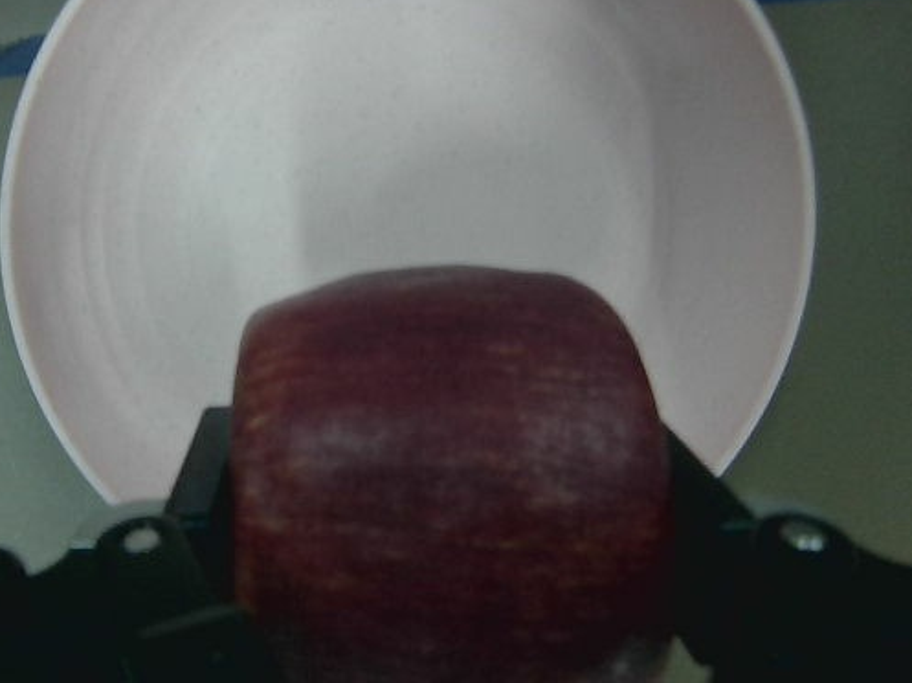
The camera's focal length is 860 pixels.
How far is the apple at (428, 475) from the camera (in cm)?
12.4
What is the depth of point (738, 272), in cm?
21.9
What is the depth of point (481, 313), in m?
0.133
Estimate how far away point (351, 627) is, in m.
0.115
